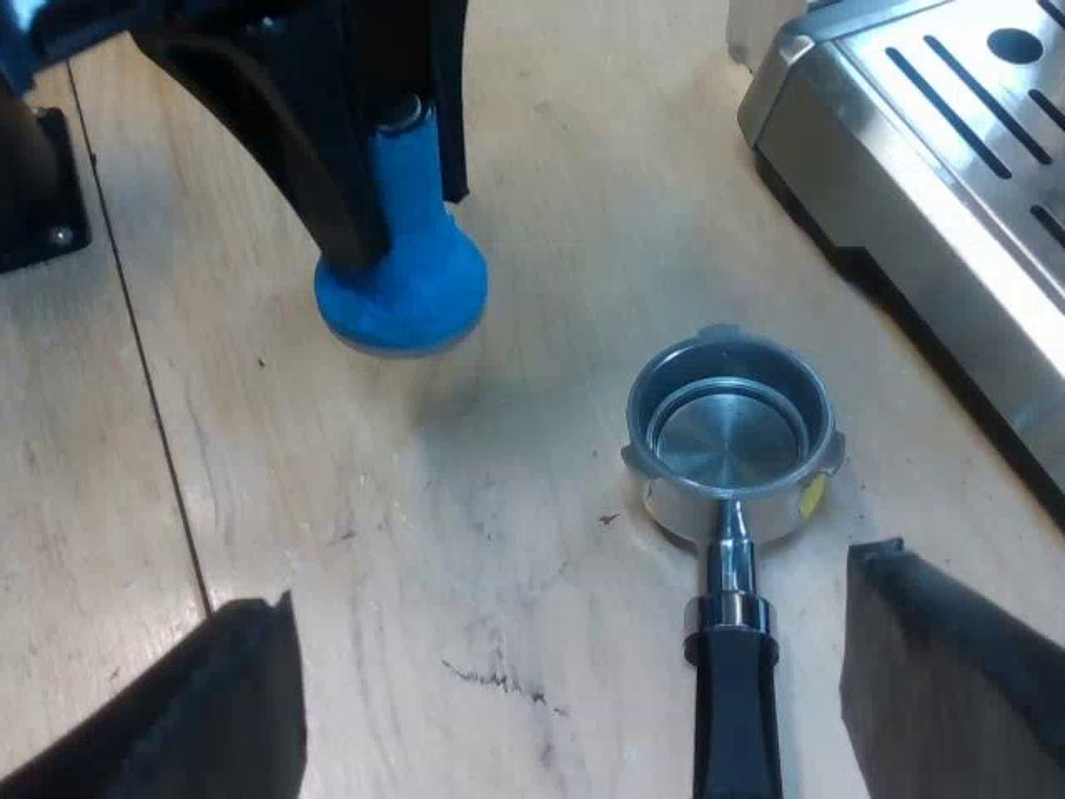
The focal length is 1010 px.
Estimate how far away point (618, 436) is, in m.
0.34
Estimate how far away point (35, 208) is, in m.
0.38
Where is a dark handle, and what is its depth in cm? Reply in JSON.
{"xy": [738, 749], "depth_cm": 26.0}
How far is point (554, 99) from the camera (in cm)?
42.3
